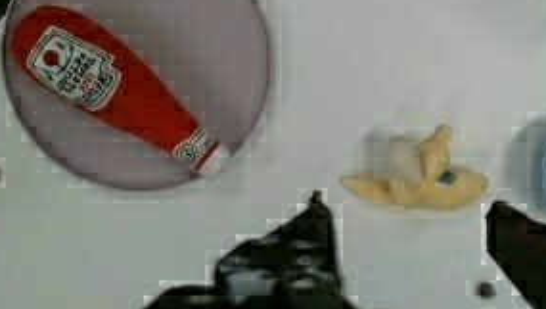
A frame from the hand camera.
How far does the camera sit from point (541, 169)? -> Looks like 56.5 centimeters.
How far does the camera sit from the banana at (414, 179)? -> Looks like 55.5 centimeters.
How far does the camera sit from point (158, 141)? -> Looks like 52.9 centimeters.
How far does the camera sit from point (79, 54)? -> Looks like 51.6 centimeters.
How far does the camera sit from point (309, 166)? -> Looks like 57.5 centimeters.
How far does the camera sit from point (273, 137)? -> Looks like 57.6 centimeters.
